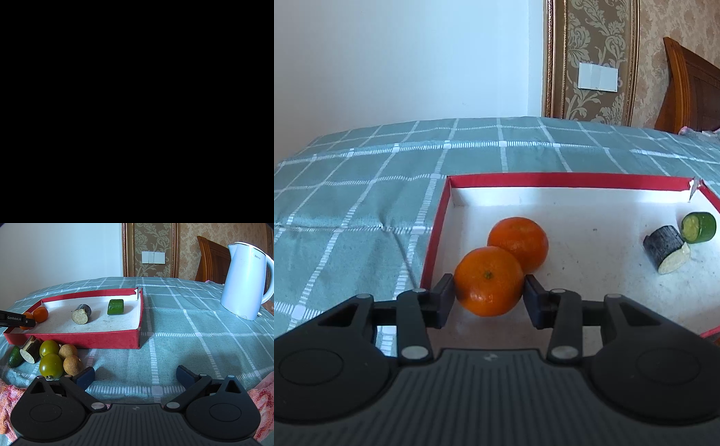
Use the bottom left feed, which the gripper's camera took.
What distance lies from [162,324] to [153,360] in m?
0.10

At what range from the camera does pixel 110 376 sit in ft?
0.50

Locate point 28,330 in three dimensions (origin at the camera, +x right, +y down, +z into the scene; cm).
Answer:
(-26.2, -1.8, 23.3)

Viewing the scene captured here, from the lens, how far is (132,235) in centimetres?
62.1

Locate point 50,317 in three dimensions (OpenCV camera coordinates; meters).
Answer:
(-0.221, -0.054, 0.277)

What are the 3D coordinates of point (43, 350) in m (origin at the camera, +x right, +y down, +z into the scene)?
(-0.133, 0.018, 0.150)

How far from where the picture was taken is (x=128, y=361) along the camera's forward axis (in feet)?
0.56

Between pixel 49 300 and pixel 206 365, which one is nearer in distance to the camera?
pixel 206 365

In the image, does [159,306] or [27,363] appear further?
[159,306]

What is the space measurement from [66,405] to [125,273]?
85.3 cm

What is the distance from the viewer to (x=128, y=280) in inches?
21.01

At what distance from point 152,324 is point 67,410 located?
0.21 metres

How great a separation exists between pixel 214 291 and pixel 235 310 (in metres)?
0.21

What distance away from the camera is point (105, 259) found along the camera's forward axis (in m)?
0.76

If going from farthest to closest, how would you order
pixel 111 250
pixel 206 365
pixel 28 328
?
1. pixel 111 250
2. pixel 28 328
3. pixel 206 365

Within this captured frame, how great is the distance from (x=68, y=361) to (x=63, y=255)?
2.929ft

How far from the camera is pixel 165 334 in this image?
0.22m

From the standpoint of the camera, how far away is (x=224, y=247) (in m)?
0.78

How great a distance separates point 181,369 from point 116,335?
9.4cm

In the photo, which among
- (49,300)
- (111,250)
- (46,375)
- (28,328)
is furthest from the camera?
(111,250)

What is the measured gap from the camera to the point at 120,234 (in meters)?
0.65

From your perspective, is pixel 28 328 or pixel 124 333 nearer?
pixel 124 333

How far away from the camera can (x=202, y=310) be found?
11.42 inches
